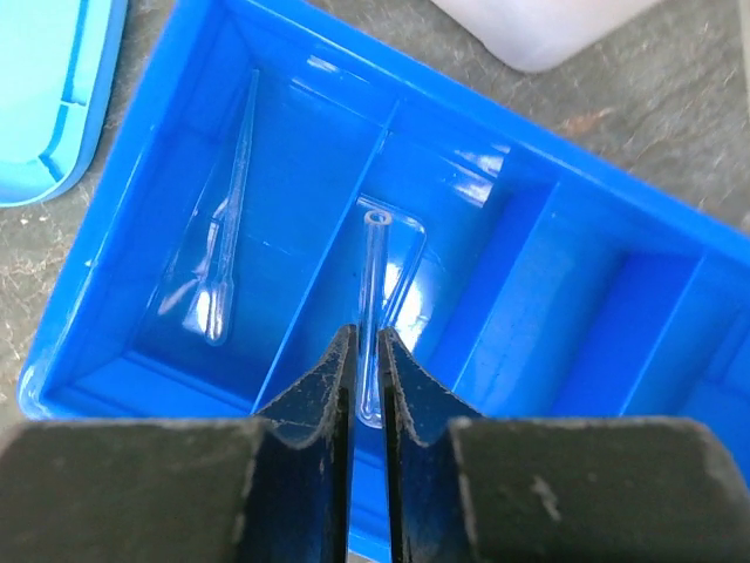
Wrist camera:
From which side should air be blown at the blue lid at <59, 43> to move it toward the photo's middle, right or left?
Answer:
left
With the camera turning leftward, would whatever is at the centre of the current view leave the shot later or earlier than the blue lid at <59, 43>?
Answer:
earlier
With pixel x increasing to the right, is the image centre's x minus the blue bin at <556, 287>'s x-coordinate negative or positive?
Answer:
negative
